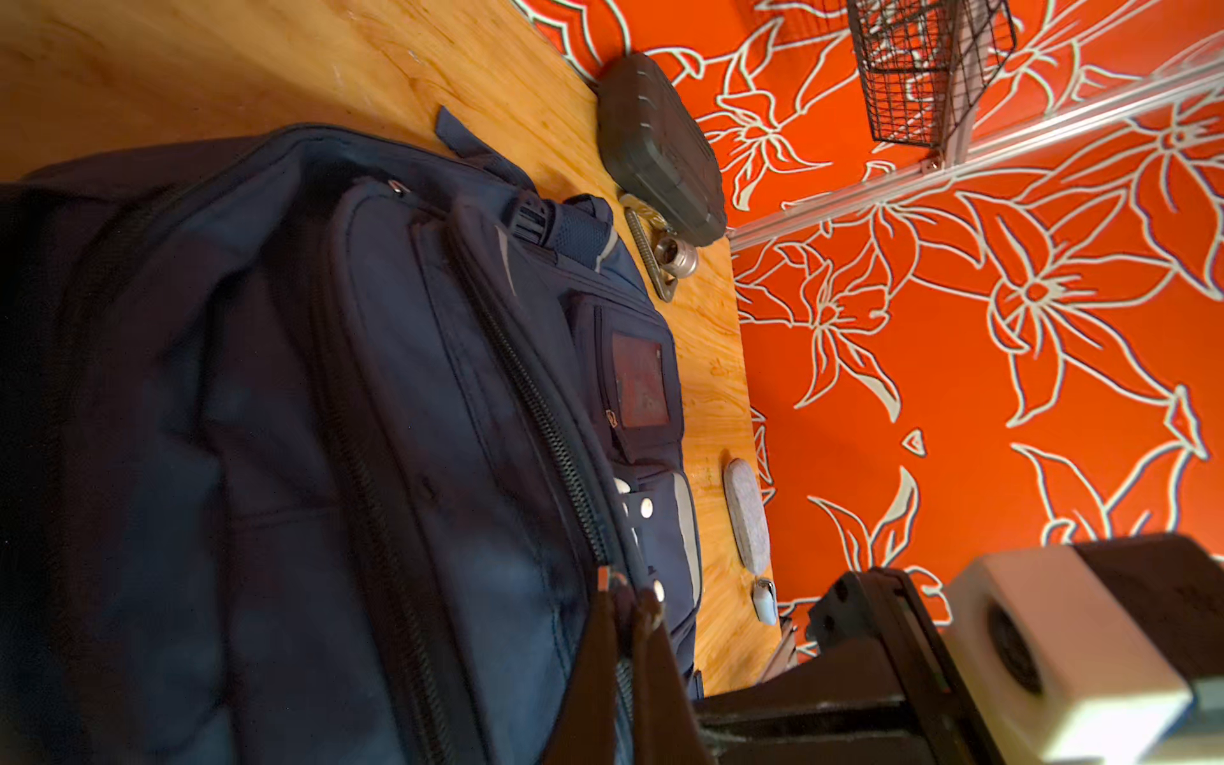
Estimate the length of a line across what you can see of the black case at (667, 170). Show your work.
Real size: about 24.6 cm
Opposite edges: (605, 74), (713, 241)
Size in the image = sqrt((713 - 605)^2 + (241 - 74)^2) = 199 px
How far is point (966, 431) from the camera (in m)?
0.704
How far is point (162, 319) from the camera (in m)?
0.129
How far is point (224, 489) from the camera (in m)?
0.133
